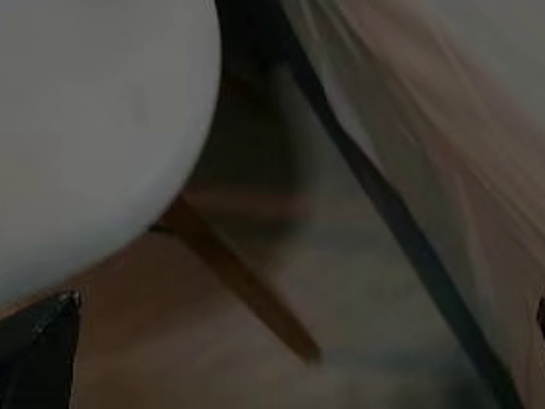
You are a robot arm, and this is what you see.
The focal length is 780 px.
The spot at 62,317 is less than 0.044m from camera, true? No
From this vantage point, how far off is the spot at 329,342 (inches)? I'd say 33.0in.
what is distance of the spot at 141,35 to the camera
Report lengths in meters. Maybe 0.523m.
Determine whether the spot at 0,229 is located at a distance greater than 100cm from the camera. No
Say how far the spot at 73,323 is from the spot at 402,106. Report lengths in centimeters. About 43.1cm apart.
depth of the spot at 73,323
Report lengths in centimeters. Somewhere near 10.6cm.
